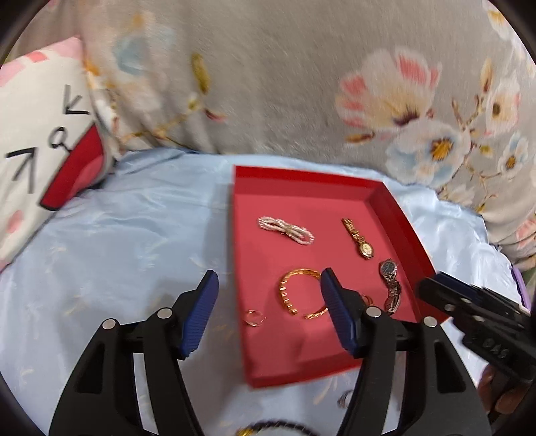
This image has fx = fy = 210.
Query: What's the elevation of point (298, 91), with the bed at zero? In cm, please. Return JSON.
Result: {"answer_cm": 15.2}
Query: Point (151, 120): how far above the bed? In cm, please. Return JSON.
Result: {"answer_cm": 7.1}
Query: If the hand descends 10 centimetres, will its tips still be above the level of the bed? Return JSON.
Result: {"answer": false}
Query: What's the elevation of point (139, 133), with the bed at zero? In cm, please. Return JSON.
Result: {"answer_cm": 4.3}
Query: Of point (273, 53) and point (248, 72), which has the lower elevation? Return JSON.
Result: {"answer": "point (248, 72)"}
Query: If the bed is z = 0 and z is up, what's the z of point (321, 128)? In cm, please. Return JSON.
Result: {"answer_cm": 9.5}
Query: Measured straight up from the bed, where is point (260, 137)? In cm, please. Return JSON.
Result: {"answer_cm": 5.5}
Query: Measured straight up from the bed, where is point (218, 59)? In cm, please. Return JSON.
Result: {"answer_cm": 18.6}
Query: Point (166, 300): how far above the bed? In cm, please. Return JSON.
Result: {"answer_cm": 0.0}
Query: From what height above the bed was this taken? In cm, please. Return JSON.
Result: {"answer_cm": 19.4}
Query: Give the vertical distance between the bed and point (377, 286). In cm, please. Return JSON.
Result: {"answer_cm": 0.0}
